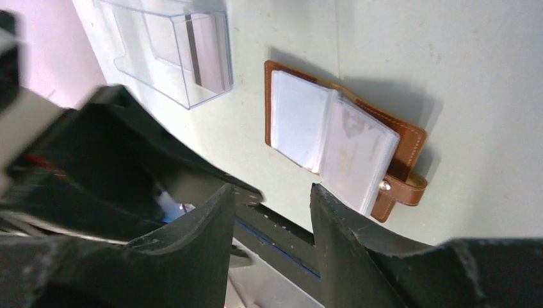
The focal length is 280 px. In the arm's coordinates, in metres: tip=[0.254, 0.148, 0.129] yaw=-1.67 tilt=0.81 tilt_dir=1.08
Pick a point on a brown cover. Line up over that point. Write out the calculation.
Brown cover: at (408, 183)
Spot straight below the gripper: (363, 125)
Offset right in the image ≈ 0.042 m
Offset up in the image ≈ -0.034 m
Image right, in the arm's axes = (cos(yaw), sin(yaw)) = (cos(-1.67), sin(-1.67)) = (-0.099, -0.995)
Image up, in the arm's axes = (-sin(yaw), cos(yaw)) = (0.995, -0.099)
Move = offset right · image right + offset up · image up = 0.042 · (-0.099, -0.995) + (-0.034) · (0.995, -0.099) = (-0.038, -0.038) m
Target = tip + move = (0.254, 0.148) + (-0.038, -0.038) = (0.216, 0.110) m
Distance to move = √((-0.038)² + (-0.038)²) = 0.054 m
Lined up before moving (within 0.02 m)? 0.054 ≥ 0.02, so no
